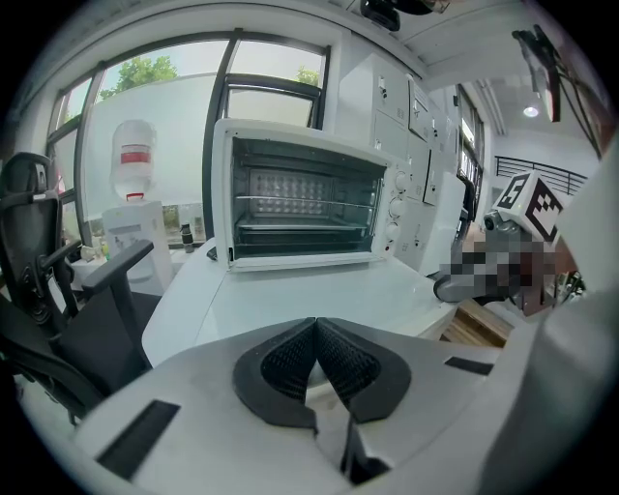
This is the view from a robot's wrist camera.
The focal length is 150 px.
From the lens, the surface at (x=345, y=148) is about 24 cm away.
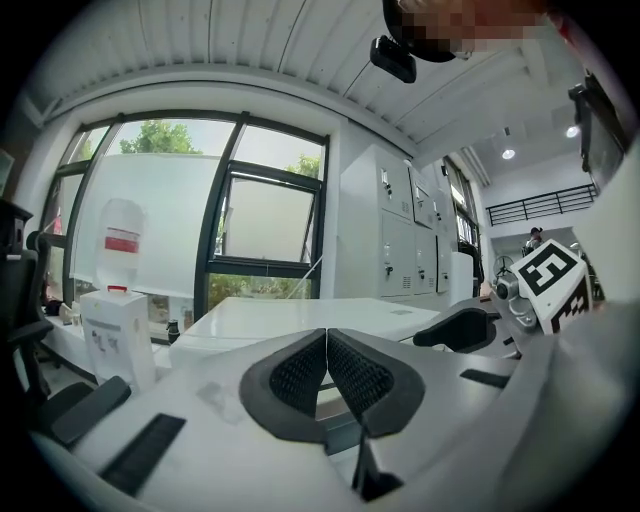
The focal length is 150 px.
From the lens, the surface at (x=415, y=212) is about 86 cm away.
